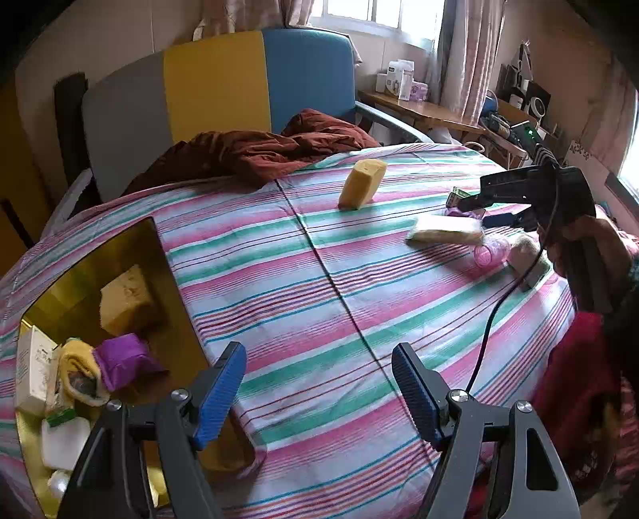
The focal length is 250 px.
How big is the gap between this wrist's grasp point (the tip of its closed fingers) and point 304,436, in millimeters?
89

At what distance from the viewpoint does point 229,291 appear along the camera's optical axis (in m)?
0.24

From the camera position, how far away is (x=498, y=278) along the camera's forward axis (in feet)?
0.89

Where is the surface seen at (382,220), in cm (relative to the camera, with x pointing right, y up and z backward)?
(9.0, 8.3, -32.6)

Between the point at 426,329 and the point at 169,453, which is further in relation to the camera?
the point at 426,329

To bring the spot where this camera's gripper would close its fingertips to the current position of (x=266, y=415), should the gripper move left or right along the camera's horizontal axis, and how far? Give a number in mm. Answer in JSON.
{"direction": "left", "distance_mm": 40}

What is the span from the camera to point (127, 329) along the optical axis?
0.19 meters

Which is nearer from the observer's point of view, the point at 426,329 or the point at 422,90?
the point at 426,329

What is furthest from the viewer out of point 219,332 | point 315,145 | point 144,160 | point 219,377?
point 144,160

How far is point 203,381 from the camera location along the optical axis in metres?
0.08

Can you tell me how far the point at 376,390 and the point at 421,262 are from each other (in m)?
0.17

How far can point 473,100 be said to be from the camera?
101.0 cm

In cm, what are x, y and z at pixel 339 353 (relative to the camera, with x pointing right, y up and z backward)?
(1.8, -6.3, -20.3)

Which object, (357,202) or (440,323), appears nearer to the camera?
(440,323)

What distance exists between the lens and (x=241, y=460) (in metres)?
0.14

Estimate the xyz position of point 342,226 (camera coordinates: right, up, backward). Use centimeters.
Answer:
(3.2, 6.8, -31.0)

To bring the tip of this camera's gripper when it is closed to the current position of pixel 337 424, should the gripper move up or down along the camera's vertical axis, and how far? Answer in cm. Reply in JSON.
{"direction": "down", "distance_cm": 7.6}

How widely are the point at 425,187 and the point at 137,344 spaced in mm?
487

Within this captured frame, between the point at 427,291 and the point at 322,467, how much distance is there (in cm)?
20.3

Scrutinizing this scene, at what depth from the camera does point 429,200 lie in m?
0.38

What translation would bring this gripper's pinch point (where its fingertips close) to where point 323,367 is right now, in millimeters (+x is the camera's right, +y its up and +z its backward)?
(5, -38, -64)

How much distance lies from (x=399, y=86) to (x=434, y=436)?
1378mm

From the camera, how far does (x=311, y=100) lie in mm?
765

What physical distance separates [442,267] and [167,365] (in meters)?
0.32

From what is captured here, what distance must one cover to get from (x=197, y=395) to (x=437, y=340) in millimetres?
213

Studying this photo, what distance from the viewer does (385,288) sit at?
0.25 meters

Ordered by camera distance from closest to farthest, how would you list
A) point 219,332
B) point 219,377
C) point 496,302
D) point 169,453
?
1. point 169,453
2. point 219,377
3. point 219,332
4. point 496,302
